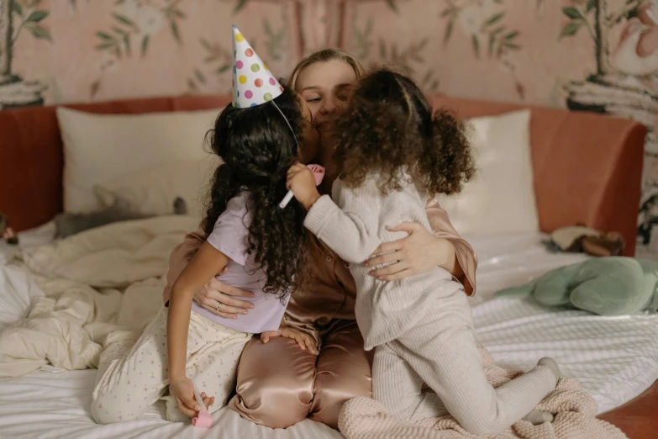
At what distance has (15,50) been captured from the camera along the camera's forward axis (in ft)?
6.89

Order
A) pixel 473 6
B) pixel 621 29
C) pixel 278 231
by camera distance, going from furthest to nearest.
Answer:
1. pixel 473 6
2. pixel 621 29
3. pixel 278 231

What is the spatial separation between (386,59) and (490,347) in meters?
1.72

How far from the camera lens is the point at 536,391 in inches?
42.9

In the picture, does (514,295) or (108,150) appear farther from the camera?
(108,150)

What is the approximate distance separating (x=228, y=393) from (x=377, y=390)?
0.31 meters

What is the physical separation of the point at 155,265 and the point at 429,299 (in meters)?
0.94

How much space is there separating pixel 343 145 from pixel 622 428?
0.72 metres

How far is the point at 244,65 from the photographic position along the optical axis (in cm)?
106

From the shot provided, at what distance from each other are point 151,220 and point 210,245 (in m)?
0.86

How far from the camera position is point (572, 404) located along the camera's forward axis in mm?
1101

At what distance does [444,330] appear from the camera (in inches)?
39.8

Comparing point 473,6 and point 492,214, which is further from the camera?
point 473,6

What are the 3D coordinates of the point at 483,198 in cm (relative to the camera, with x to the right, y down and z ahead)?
(52, -7, 206)

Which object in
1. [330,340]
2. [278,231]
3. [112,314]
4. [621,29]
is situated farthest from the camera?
[621,29]

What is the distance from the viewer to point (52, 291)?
1.59 m

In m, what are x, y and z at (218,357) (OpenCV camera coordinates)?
(-0.22, 0.27, 1.19)

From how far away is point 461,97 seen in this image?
253cm

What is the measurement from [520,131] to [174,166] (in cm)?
120

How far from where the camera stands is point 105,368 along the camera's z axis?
1.21m

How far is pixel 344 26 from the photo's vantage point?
280 centimetres

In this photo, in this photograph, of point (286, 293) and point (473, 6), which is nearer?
point (286, 293)

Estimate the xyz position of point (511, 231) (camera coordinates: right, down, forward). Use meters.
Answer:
(0.62, 0.04, 2.08)
